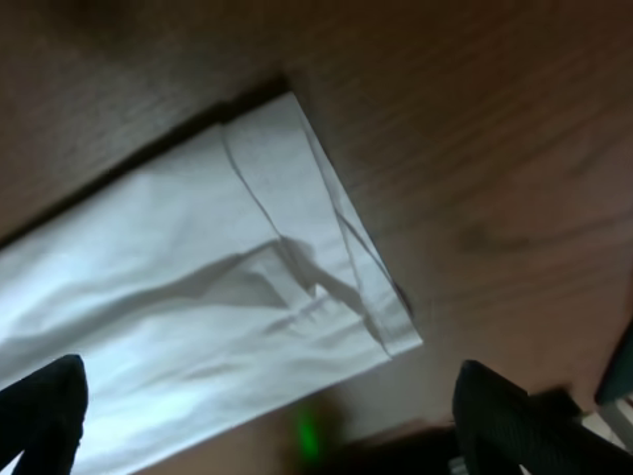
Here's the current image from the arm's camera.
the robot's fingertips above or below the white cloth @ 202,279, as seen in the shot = below
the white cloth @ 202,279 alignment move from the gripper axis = 3.1 centimetres to the left, 2.5 centimetres down
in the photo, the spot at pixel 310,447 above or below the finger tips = below
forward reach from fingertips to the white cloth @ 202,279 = 9.3 centimetres
